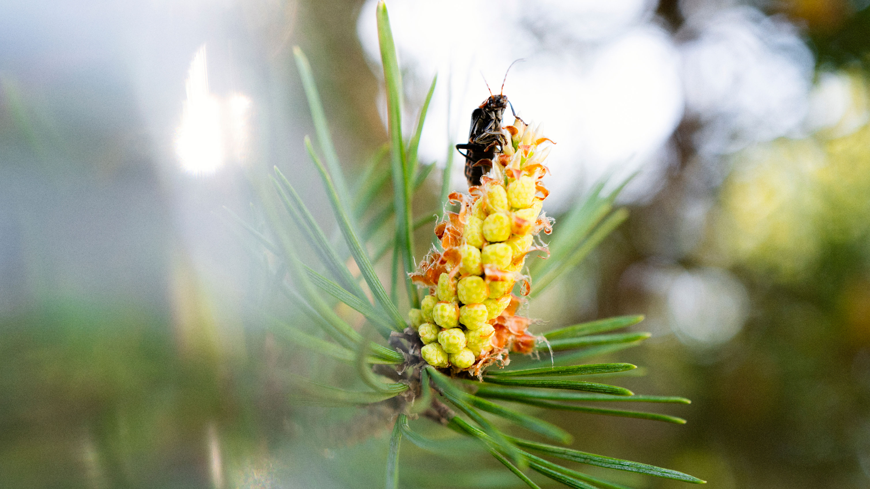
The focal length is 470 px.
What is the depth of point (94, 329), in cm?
5.3
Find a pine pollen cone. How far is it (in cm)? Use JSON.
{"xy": [485, 261], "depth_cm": 5.0}
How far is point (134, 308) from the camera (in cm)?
5.5
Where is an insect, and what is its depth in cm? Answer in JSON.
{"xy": [485, 135], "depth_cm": 5.5}
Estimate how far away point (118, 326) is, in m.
0.054
